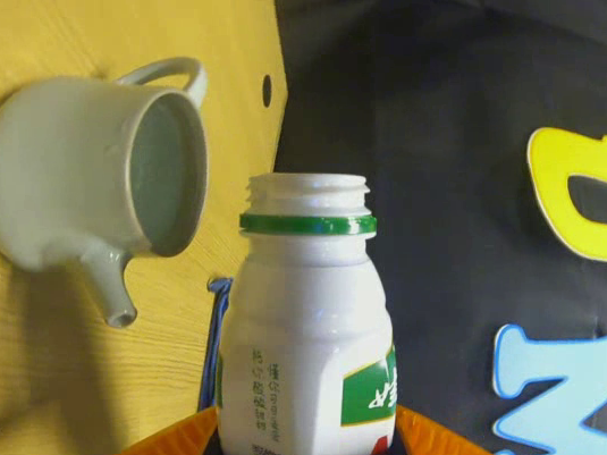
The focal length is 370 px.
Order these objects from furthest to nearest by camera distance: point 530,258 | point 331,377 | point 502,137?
1. point 502,137
2. point 530,258
3. point 331,377

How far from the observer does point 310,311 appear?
0.08m

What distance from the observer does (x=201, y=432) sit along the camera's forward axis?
10.2 centimetres

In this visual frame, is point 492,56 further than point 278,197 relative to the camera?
Yes

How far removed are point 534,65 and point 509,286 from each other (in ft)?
1.75

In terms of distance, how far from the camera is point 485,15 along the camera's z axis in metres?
0.56

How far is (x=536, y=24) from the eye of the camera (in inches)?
21.68

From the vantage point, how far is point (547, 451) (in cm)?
32.5

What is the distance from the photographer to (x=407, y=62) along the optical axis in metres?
0.58

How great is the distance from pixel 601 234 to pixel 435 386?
15.89 inches

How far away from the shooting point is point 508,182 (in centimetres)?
51.0

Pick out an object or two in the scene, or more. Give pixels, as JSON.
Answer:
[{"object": "pale teapot", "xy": [89, 166]}, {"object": "white water bottle", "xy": [303, 347]}, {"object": "blue cloth", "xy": [216, 336]}]

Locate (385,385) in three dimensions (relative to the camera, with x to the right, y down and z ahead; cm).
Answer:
(2.1, 4.6, 8.4)

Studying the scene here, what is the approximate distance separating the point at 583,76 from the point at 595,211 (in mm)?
384

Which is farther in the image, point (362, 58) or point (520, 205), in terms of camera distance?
point (362, 58)

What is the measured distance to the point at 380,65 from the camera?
0.58m

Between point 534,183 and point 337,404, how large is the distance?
1.896ft

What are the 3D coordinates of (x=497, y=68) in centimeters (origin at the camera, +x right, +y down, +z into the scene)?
(37.8, -36.4, 57.5)
